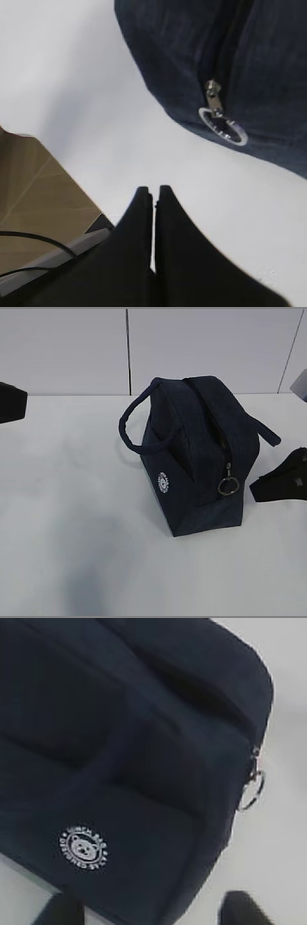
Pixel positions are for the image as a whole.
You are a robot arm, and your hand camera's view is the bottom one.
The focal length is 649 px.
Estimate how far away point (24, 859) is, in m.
0.453
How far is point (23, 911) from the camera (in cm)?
45.2
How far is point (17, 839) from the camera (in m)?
0.435
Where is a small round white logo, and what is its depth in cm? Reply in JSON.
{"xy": [85, 847], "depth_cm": 39.9}
